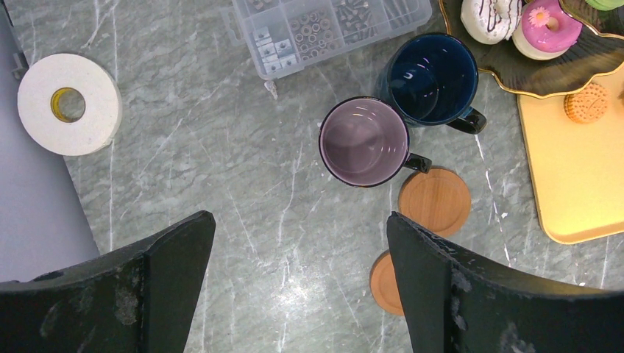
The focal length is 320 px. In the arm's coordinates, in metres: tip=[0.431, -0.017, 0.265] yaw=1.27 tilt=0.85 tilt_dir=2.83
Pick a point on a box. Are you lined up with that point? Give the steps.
Box: at (324, 29)
Spot straight below the gripper: (305, 184)
Gap right in the image ≈ 0.020 m
Gap up in the image ≈ 0.173 m
Image right, in the arm's axes = (cos(yaw), sin(yaw)) = (cos(1.27), sin(1.27)) = (0.296, 0.955)
Image up, in the arm's axes = (-sin(yaw), cos(yaw)) = (-0.955, 0.296)
Move = gap right × image right + gap up × image up = 0.020 × (0.296, 0.955) + 0.173 × (-0.955, 0.296) = (-0.159, 0.070) m
Target = tip + move = (0.431, -0.017) + (-0.159, 0.070) = (0.272, 0.053) m
Distance to move = √((-0.159)² + 0.070²) = 0.174 m
Lined up (within 0.02 m)? 0.174 ≥ 0.02, so no
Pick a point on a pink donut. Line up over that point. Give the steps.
Pink donut: at (548, 26)
Spot straight below the gripper: (305, 184)
Gap right in the image ≈ 0.271 m
Gap up in the image ≈ 0.182 m
Image right, in the arm's axes = (cos(yaw), sin(yaw)) = (cos(1.27), sin(1.27)) = (0.296, 0.955)
Image up, in the arm's axes = (-sin(yaw), cos(yaw)) = (-0.955, 0.296)
Move = gap right × image right + gap up × image up = 0.271 × (0.296, 0.955) + 0.182 × (-0.955, 0.296) = (-0.094, 0.313) m
Target = tip + move = (0.431, -0.017) + (-0.094, 0.313) = (0.337, 0.296) m
Distance to move = √((-0.094)² + 0.313²) = 0.327 m
Lined up to begin with (within 0.02 m)? 0.327 ≥ 0.02, so no
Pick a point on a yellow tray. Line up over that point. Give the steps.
Yellow tray: at (581, 191)
Spot straight below the gripper: (305, 184)
Gap right in the image ≈ 0.352 m
Gap up in the image ≈ -0.007 m
Image right, in the arm's axes = (cos(yaw), sin(yaw)) = (cos(1.27), sin(1.27)) = (0.296, 0.955)
Image up, in the arm's axes = (-sin(yaw), cos(yaw)) = (-0.955, 0.296)
Move = gap right × image right + gap up × image up = 0.352 × (0.296, 0.955) + (-0.007) × (-0.955, 0.296) = (0.111, 0.334) m
Target = tip + move = (0.431, -0.017) + (0.111, 0.334) = (0.542, 0.317) m
Distance to move = √(0.111² + 0.334²) = 0.352 m
Lined up to begin with (within 0.02 m)? 0.352 ≥ 0.02, so no
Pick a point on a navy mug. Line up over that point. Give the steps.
Navy mug: at (432, 77)
Spot straight below the gripper: (305, 184)
Gap right in the image ≈ 0.150 m
Gap up in the image ≈ 0.129 m
Image right, in the arm's axes = (cos(yaw), sin(yaw)) = (cos(1.27), sin(1.27)) = (0.296, 0.955)
Image up, in the arm's axes = (-sin(yaw), cos(yaw)) = (-0.955, 0.296)
Move = gap right × image right + gap up × image up = 0.150 × (0.296, 0.955) + 0.129 × (-0.955, 0.296) = (-0.079, 0.181) m
Target = tip + move = (0.431, -0.017) + (-0.079, 0.181) = (0.352, 0.164) m
Distance to move = √((-0.079)² + 0.181²) = 0.197 m
Lined up to begin with (within 0.02 m)? 0.197 ≥ 0.02, so no
